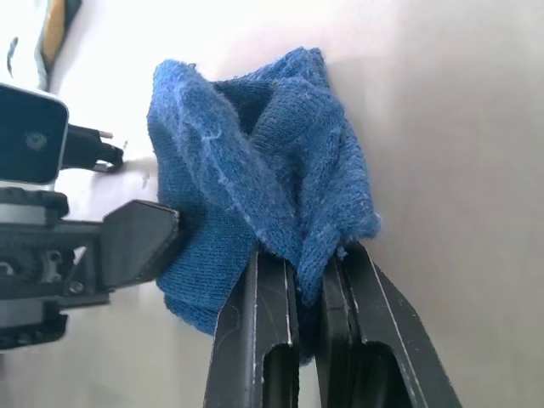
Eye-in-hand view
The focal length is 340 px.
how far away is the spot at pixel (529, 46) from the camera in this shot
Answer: About 9 cm
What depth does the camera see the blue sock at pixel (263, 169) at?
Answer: About 8 cm
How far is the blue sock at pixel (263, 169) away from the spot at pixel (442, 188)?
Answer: About 5 cm
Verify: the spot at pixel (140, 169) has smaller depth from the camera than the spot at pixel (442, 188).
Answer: No
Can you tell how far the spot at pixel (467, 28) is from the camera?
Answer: About 10 cm
